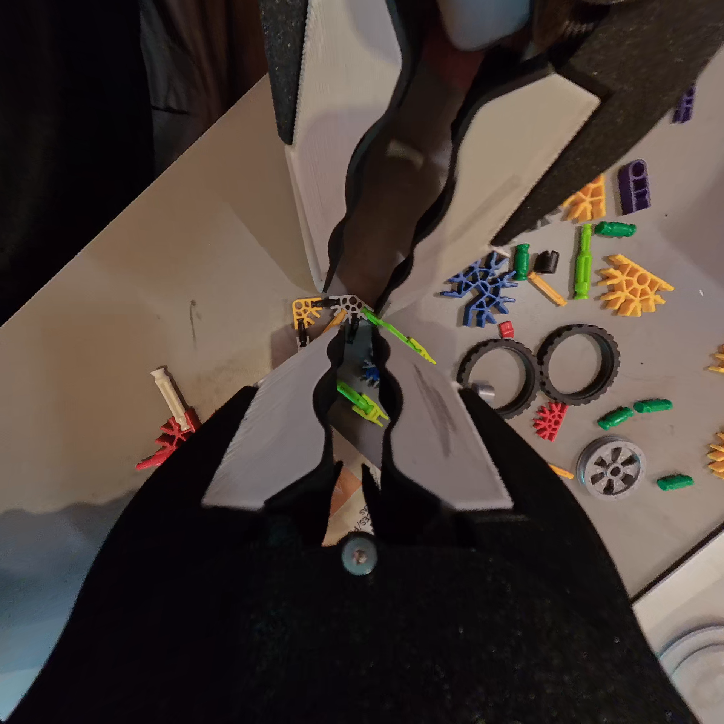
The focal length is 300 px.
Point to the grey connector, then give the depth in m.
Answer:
(348, 303), 0.151 m

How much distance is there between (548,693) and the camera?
0.038 metres

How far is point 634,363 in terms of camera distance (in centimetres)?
17.2

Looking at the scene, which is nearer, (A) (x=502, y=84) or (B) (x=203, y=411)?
(A) (x=502, y=84)

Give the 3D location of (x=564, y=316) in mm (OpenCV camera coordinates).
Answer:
(109, -24, 164)

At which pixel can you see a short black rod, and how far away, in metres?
(352, 328), 0.153 metres

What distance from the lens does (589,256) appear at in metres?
0.153

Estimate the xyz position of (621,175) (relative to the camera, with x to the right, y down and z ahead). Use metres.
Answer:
(0.128, -0.092, 0.150)

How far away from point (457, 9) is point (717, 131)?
0.169m

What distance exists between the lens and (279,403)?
0.089 metres

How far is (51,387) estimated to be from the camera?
15.1 cm

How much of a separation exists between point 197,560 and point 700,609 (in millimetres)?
323

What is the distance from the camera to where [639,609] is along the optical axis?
199mm

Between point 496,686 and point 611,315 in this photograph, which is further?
point 611,315

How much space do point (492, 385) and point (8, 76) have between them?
27.7cm

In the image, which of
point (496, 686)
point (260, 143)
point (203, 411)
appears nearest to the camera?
point (496, 686)

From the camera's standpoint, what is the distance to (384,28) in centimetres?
6.9

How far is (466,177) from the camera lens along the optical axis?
87 mm

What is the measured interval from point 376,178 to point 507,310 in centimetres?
9.2
